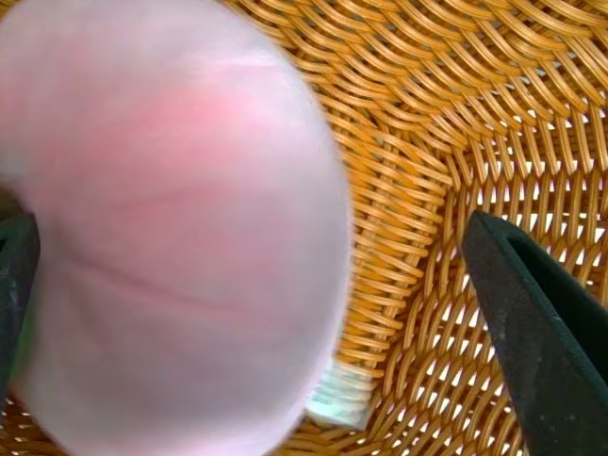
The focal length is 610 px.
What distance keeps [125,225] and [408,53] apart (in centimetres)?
12.7

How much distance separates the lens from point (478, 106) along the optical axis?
239 millimetres

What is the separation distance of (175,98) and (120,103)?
14 millimetres

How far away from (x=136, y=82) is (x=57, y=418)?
8.8 centimetres

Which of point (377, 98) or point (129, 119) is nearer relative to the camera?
point (129, 119)

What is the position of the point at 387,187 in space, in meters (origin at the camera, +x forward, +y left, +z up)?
(0.252, -0.032, 0.015)

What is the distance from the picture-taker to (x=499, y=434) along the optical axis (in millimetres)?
212

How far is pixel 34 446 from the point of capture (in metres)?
0.152

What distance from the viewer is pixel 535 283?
10.5cm

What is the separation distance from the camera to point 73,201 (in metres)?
0.143

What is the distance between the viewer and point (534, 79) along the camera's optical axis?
8.77 inches

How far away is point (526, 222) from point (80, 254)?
0.160 meters

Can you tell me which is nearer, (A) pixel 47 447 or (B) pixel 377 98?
(A) pixel 47 447

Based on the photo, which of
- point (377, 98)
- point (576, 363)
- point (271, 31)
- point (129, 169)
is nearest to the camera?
point (576, 363)

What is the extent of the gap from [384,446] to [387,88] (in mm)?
134

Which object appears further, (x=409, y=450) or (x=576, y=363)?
(x=409, y=450)

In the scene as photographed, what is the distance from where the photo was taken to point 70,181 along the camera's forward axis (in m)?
0.143

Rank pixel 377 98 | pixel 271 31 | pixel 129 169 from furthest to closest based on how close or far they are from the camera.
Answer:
pixel 377 98 → pixel 271 31 → pixel 129 169

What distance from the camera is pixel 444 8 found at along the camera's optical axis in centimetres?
21.0

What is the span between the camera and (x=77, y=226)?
0.143m

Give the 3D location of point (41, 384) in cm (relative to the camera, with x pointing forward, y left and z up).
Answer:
(14.7, 6.7, -4.0)

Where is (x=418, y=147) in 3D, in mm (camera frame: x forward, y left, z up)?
(256, -44, 32)

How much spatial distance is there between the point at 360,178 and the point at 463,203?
42 millimetres
